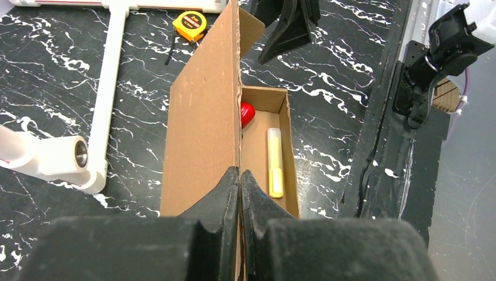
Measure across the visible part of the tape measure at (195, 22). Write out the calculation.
Actual span ≈ 6.0 cm
Edges: (181, 35), (203, 15)
Apparent span = sqrt((203 - 181)^2 + (35 - 15)^2) = 30 px
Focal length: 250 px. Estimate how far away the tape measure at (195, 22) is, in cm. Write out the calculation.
Distance = focal length * actual span / apparent span = 250 * 6.0 / 30 = 50.0 cm
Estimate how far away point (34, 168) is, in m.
0.231
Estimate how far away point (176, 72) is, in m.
0.472
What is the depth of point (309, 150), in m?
0.447
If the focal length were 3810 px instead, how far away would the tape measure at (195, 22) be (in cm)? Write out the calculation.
Distance = focal length * actual span / apparent span = 3810 * 6.0 / 30 = 762.0 cm
